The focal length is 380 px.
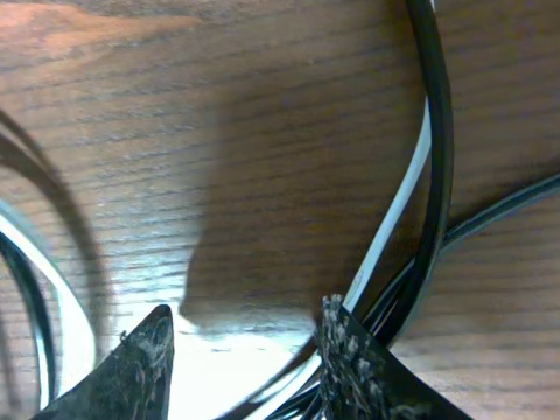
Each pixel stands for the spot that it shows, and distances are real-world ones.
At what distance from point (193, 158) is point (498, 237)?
0.266ft

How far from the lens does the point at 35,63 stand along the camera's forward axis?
98 millimetres

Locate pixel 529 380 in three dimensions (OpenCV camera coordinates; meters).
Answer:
(0.065, 0.045, 0.106)

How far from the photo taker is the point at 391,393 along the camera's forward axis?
0.063 meters

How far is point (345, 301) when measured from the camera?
104 millimetres

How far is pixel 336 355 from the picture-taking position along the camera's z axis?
9.4cm

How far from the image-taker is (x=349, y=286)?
0.104 meters

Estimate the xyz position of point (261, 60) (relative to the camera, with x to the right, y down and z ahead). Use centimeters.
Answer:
(-0.5, -3.8, 9.7)

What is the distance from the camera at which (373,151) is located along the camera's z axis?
0.099 metres

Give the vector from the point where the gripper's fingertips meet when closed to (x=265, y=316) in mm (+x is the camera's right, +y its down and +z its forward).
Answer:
(6, -5, 12)

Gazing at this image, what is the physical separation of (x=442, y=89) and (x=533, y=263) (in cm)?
5.0

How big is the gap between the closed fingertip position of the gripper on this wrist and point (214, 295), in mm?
18

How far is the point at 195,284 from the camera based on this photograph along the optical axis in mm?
106

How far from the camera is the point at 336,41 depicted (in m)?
0.095

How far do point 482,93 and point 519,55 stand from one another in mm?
12

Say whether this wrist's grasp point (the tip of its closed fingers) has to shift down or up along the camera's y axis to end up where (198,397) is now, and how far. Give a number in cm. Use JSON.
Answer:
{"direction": "down", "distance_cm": 2.1}

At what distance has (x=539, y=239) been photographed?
10.1 centimetres

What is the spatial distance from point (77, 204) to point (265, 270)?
5.7cm

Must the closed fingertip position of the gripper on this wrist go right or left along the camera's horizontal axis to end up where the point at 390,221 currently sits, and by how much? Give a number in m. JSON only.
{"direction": "right", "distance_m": 0.038}

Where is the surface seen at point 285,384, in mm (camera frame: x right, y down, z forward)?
(1, 50, 109)

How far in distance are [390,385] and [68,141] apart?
0.099 m

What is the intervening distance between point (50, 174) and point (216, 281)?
0.057 m
